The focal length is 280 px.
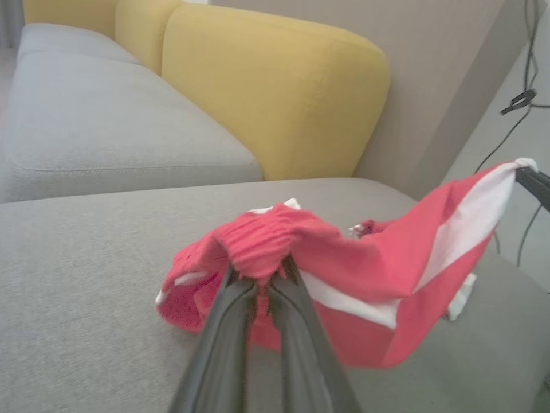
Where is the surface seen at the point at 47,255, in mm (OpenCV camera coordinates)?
(-220, 48, 257)

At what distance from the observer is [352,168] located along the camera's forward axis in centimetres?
86.4

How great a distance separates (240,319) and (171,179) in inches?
21.91

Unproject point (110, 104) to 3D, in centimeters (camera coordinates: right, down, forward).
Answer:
(-42.7, -26.6, 69.5)

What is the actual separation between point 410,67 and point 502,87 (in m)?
0.258

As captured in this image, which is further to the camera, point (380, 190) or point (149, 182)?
point (380, 190)

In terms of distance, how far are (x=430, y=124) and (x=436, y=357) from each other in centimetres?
61.7

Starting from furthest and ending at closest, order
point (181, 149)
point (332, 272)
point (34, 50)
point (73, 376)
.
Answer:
1. point (34, 50)
2. point (181, 149)
3. point (73, 376)
4. point (332, 272)

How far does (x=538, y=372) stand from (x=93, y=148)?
76.0 centimetres

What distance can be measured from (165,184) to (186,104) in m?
0.428

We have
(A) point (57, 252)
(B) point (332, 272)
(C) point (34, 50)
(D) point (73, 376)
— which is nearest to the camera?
(B) point (332, 272)

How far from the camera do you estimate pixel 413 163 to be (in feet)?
2.566

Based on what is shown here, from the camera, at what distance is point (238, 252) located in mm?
82

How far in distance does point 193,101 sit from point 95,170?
2.247 ft

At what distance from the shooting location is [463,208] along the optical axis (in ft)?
0.689

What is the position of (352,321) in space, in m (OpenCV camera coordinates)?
(0.036, 0.054, 0.134)

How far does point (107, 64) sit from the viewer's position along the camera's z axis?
104.6 centimetres

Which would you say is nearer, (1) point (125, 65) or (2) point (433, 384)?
(2) point (433, 384)

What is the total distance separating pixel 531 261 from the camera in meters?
0.684

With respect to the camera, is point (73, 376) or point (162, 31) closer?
point (73, 376)

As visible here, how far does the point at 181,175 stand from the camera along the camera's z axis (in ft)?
1.942

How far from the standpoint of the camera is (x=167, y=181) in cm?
57.4

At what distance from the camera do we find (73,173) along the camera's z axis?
466 millimetres
